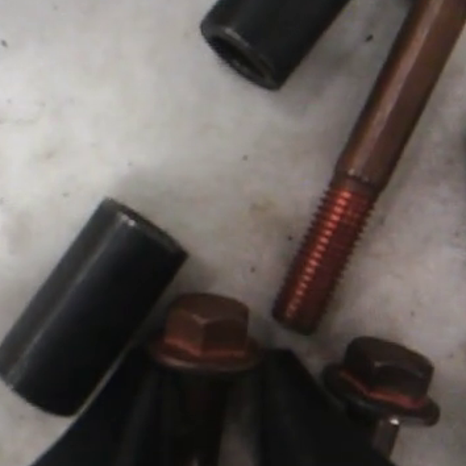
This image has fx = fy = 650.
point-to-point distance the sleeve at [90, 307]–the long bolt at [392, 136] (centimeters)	5.7
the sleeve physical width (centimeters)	1.6
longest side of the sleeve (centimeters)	3.3
